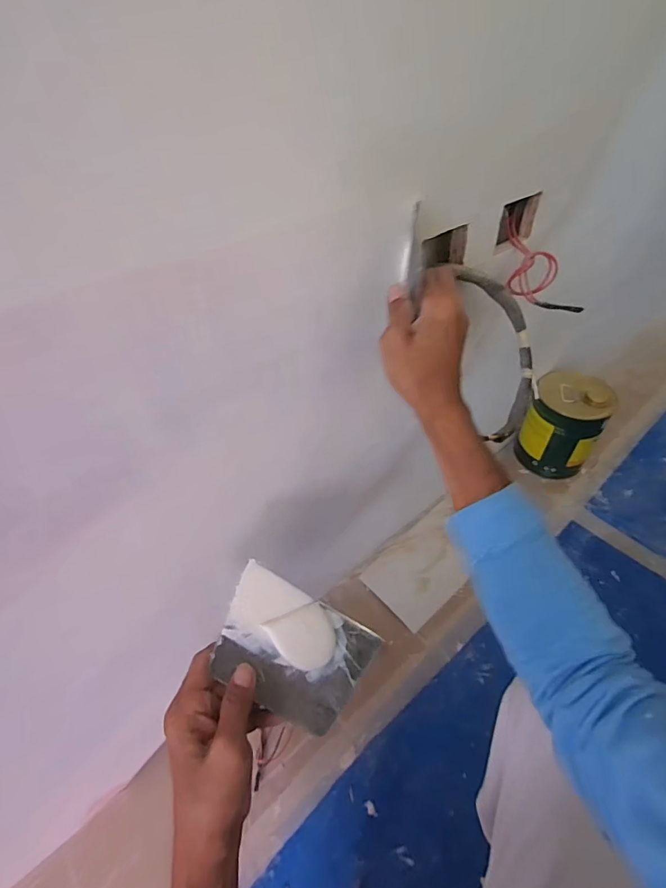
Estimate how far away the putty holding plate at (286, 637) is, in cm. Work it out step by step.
Opposite edges: (227, 614), (353, 690)
True size: about 13.2 cm
Size in the image = sqrt((353 - 227)^2 + (690 - 614)^2) = 147 px
Focal length: about 440 px
Depth = focal length * true size / size in the image = 440 * 13.2 / 147 = 39.5 cm
